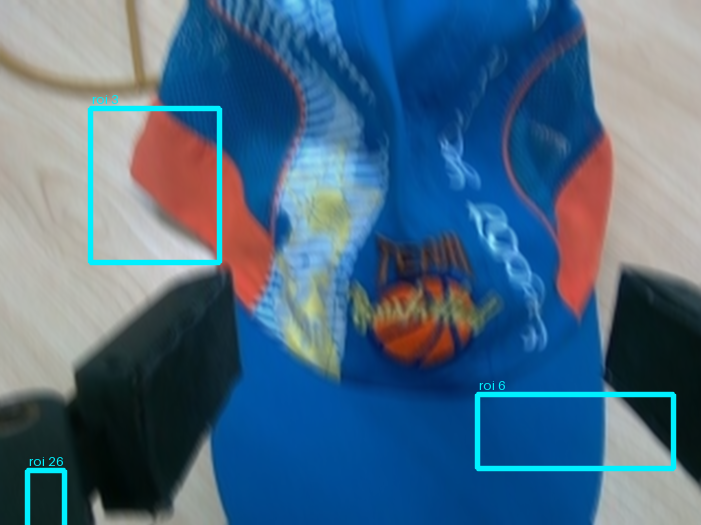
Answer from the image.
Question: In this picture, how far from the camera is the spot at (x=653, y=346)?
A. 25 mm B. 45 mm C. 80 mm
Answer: C

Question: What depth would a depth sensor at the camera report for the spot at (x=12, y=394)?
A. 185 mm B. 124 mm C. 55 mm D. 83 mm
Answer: A

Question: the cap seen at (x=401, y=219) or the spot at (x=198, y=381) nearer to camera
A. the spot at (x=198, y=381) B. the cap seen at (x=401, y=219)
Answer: A

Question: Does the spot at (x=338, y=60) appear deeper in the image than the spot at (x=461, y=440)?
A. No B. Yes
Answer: A

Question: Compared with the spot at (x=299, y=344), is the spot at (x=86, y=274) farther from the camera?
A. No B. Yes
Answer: B

